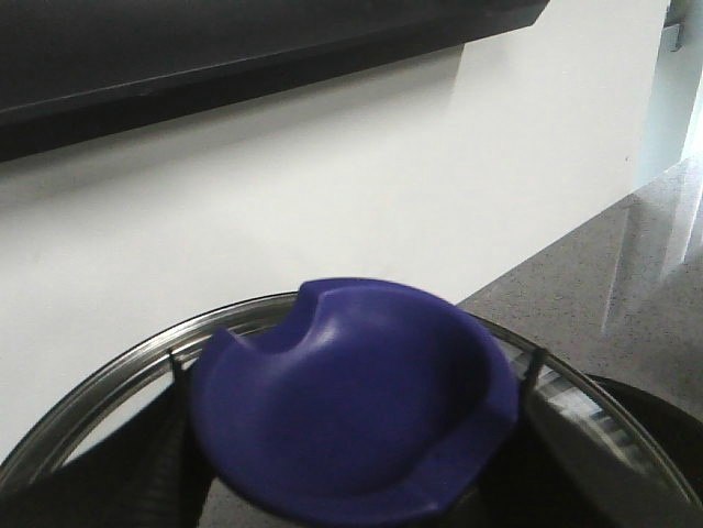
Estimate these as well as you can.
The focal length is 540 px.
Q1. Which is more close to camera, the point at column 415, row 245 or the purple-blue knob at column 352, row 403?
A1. the purple-blue knob at column 352, row 403

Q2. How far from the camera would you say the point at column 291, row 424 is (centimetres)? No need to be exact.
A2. about 10 centimetres

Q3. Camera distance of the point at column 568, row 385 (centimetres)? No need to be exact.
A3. about 20 centimetres

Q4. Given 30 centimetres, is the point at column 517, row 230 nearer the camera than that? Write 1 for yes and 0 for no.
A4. 0

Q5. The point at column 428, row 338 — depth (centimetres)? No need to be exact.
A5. about 11 centimetres

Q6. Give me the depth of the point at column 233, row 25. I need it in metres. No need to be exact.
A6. about 0.27 metres

